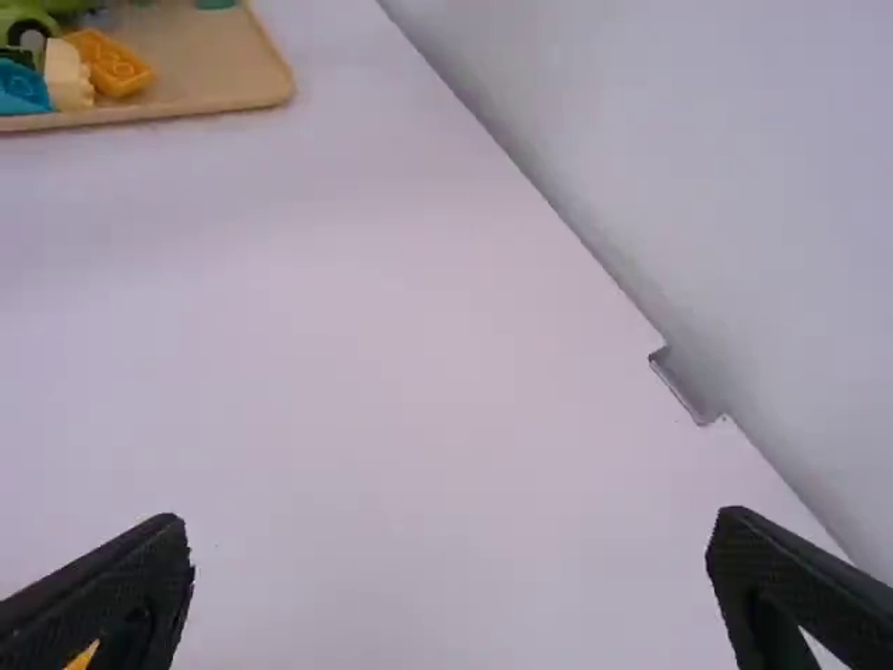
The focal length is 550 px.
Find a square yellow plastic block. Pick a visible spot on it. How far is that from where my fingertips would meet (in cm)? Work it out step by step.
Where the fingertips would meet: pixel (452, 542), depth ≈ 9.5 cm
Square yellow plastic block: pixel (119, 73), depth ≈ 39.9 cm
Forward = object depth - fingertip depth = 39.9 - 9.5 = 30.4 cm
Right of the fingertips ≈ -24.3 cm
Down from the fingertips ≈ -23.2 cm
Total distance = sqrt(forward^2 + right^2 + down^2) = sqrt(30.4^2 + (-24.3)^2 + (-23.2)^2) = 45.3 cm
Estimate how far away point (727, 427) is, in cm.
40.6
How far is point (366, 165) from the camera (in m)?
0.456
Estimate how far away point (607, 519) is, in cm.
33.5
